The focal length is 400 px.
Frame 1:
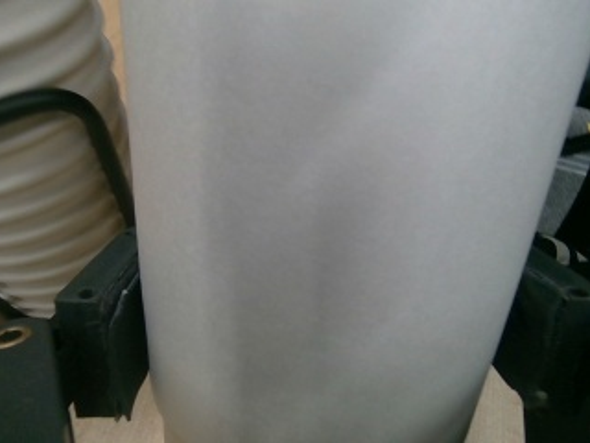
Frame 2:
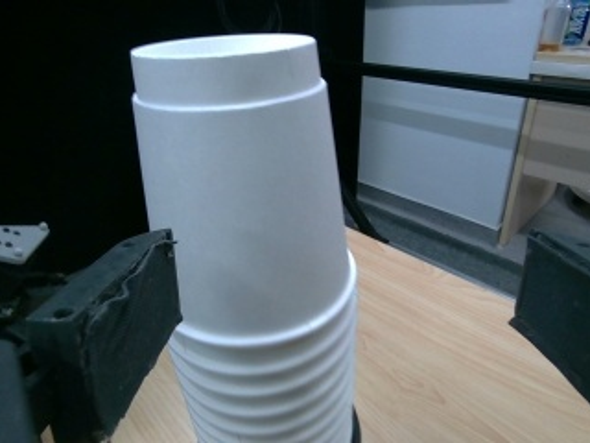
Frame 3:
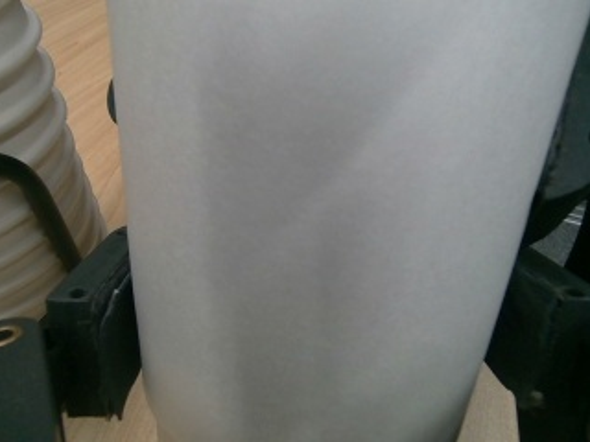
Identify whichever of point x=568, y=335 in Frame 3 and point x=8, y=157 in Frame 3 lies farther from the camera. point x=8, y=157 in Frame 3
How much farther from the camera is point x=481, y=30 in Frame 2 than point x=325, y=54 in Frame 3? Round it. 126 centimeters
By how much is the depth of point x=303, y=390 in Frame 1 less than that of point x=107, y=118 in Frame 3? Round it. 25 centimeters
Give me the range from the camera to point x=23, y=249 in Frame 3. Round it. approximately 12 centimeters
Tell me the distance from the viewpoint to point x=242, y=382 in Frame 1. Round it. approximately 6 centimeters
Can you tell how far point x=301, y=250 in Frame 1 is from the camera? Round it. approximately 5 centimeters
